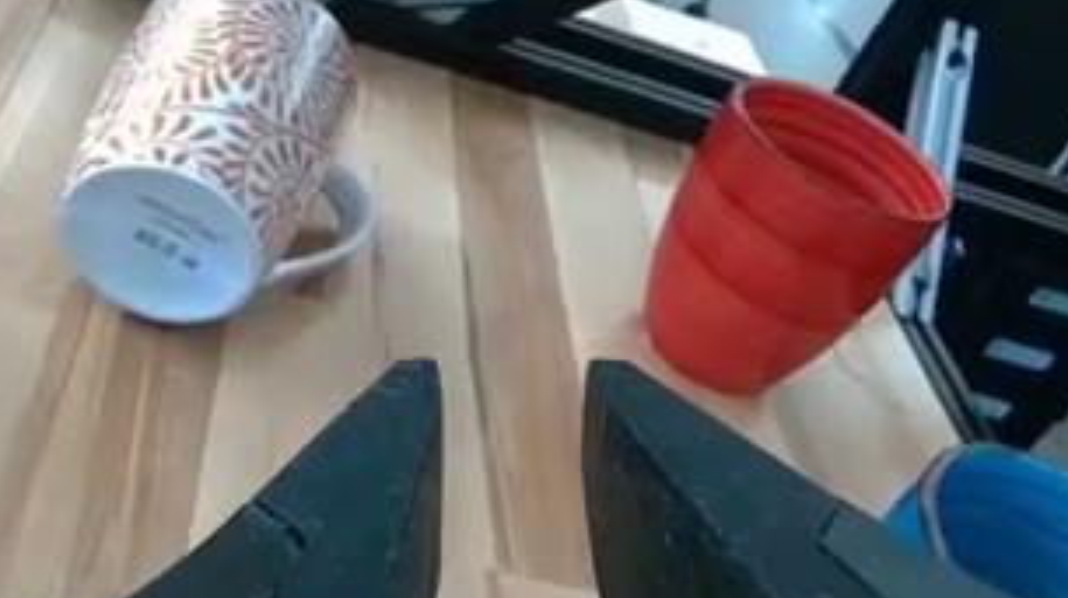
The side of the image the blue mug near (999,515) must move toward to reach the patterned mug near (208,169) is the left.
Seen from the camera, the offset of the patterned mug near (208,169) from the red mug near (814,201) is 19.6 centimetres left, 0.8 centimetres up and 5.5 centimetres back.
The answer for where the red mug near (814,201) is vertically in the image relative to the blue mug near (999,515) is up.
